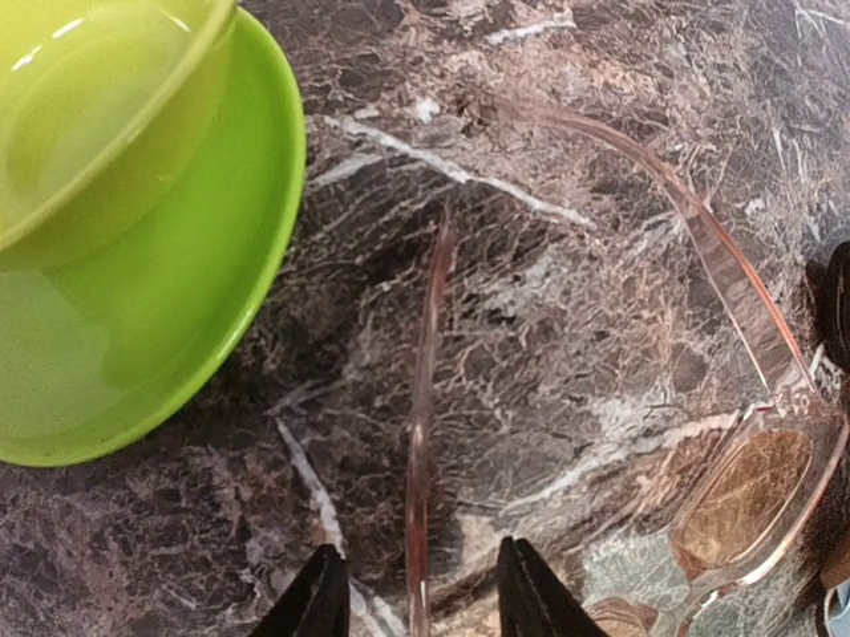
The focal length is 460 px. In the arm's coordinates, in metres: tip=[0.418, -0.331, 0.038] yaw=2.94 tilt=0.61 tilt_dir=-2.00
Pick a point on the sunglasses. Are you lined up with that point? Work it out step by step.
Sunglasses: at (744, 498)
Going straight down, the gripper lands at: (412, 537)
Gap right in the image ≈ 0.121 m
Gap up in the image ≈ -0.006 m (measured in the arm's xy plane; from this camera angle, the point appears above the landing spot)
Image right, in the arm's axes = (cos(yaw), sin(yaw)) = (cos(2.94), sin(2.94)) = (-0.980, 0.200)
Image up, in the arm's axes = (-sin(yaw), cos(yaw)) = (-0.200, -0.980)
Move = gap right × image right + gap up × image up = 0.121 × (-0.980, 0.200) + (-0.006) × (-0.200, -0.980) = (-0.117, 0.030) m
New position = tip + move = (0.418, -0.331) + (-0.117, 0.030) = (0.301, -0.301) m
Length of the move = √((-0.117)² + 0.030²) = 0.121 m
Lined up (within 0.02 m)? 0.121 ≥ 0.02, so no
